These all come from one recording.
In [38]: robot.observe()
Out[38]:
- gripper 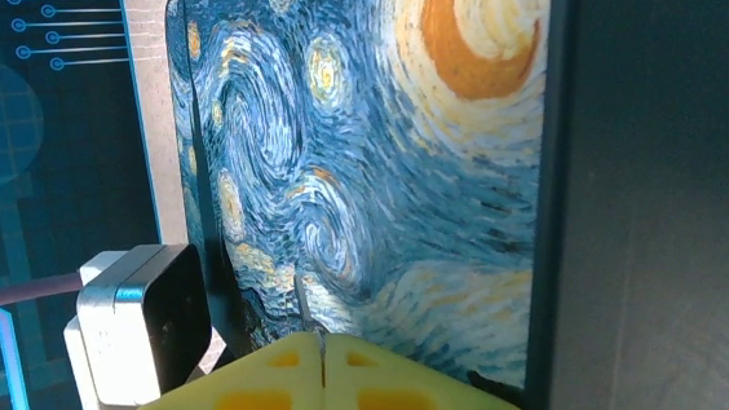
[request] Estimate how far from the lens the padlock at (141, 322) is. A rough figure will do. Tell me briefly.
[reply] I'd estimate 0.15 m.
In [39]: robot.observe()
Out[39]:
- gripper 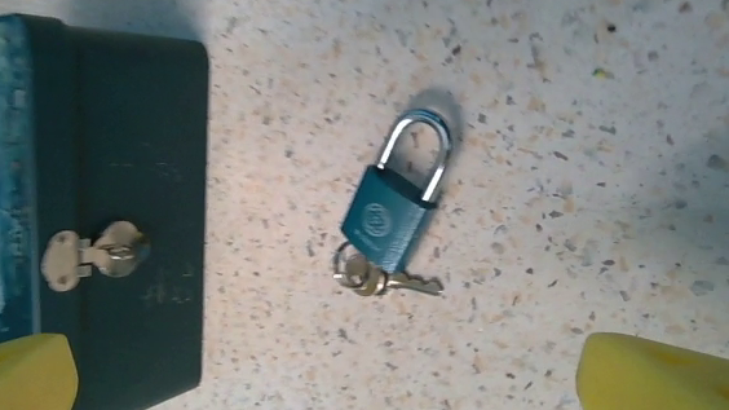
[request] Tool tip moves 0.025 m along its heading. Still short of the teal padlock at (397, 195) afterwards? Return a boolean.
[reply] True
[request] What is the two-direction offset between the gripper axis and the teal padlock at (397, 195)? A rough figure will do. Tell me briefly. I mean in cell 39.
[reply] Adjust 0.02 m right and 0.00 m up.
